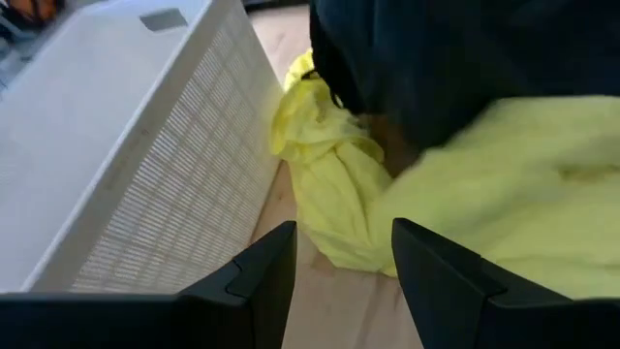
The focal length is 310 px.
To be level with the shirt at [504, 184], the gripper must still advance 16 cm.
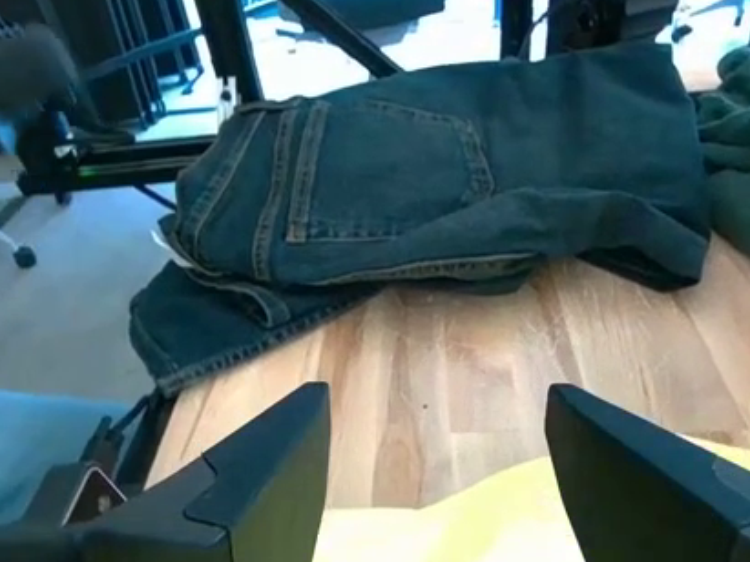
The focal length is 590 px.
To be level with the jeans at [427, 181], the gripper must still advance 39 cm.
